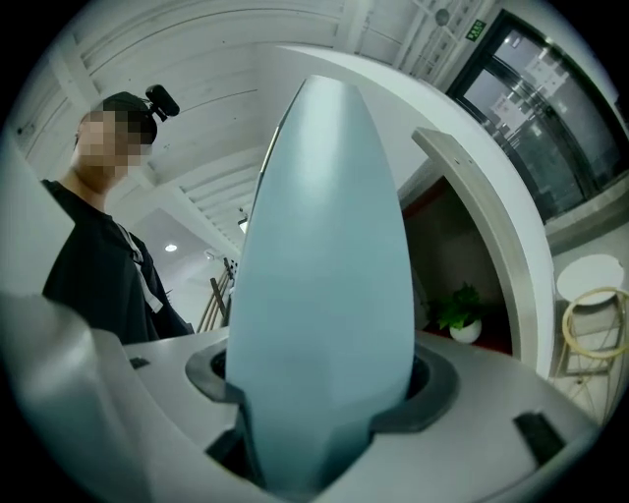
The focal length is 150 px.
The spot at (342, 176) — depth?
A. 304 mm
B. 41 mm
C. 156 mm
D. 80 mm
D.
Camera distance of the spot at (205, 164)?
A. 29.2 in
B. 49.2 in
B.
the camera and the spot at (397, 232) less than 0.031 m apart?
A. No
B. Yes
A.
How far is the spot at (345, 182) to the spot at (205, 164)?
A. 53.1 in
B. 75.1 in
B.
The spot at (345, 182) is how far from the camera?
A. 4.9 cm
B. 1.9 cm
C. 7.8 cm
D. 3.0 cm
C.
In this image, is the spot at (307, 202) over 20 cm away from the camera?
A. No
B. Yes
A.
